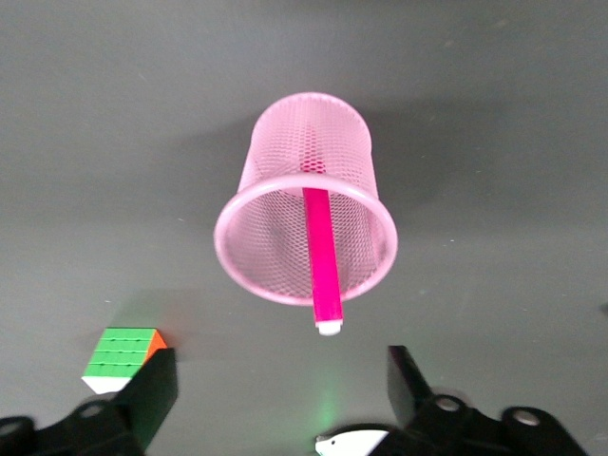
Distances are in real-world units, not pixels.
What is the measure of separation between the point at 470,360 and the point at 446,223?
236mm

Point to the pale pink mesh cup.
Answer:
(271, 190)

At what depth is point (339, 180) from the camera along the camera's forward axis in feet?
0.509

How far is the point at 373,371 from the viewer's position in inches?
18.56

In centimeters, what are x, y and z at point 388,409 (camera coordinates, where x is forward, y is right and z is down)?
(55.3, 12.2, 26.9)

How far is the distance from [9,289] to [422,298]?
1.377ft

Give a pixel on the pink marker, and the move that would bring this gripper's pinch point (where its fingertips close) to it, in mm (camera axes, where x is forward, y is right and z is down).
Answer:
[323, 267], offset (32, 19, -43)

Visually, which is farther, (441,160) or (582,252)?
(582,252)

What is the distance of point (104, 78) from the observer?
0.733 ft

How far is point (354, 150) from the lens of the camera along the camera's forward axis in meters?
0.194

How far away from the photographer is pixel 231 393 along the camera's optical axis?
53.3 centimetres

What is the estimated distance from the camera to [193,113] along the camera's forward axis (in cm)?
23.8

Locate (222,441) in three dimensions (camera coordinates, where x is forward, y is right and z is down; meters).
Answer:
(0.678, -0.156, 0.388)

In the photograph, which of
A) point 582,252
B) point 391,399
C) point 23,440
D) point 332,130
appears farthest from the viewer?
point 582,252

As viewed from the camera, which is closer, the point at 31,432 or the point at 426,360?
the point at 31,432

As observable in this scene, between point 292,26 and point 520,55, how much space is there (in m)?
0.130

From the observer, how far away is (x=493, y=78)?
0.707 feet

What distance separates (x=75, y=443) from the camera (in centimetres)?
9.3

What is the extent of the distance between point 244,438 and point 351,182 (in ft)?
2.157
